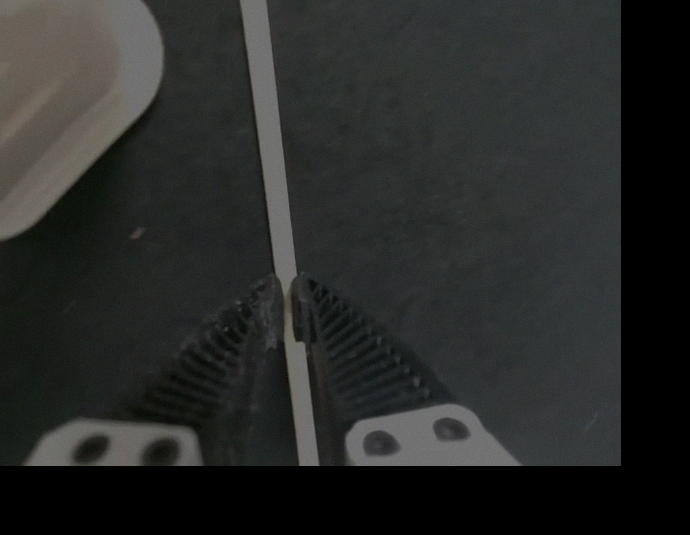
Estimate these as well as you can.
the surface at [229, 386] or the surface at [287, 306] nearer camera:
The surface at [229, 386]
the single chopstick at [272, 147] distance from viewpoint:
11.8 cm
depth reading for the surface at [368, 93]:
11.8 cm
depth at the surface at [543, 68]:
12.7 cm
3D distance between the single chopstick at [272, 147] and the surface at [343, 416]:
6.9 cm
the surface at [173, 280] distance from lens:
11.9 cm
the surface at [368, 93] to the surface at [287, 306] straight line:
6.3 cm
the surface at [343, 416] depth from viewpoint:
8.1 cm
